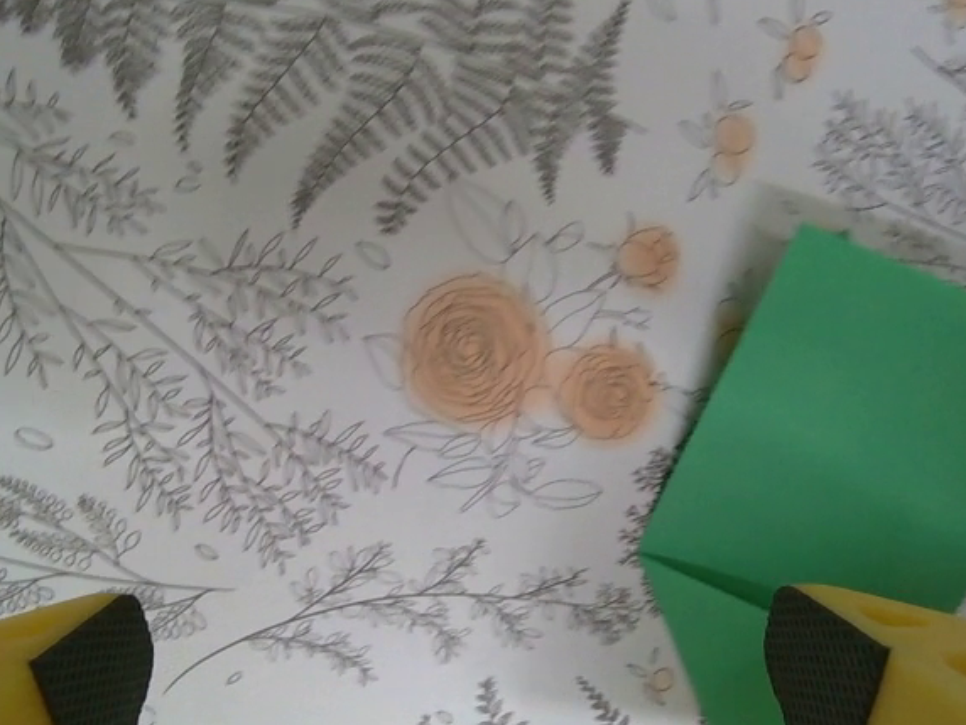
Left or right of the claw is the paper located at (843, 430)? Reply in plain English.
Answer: For alignment with the paper located at (843, 430), the direction of travel is right.
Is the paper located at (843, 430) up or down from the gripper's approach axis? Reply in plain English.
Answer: In the gripper frame, the vertical direction toward the paper located at (843, 430) is down.
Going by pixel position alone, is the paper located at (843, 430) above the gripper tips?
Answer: Yes.
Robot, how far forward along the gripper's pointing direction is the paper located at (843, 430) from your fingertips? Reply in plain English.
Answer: Along where the gripper points, the separation between its tips and the paper located at (843, 430) is 9.9 centimeters.
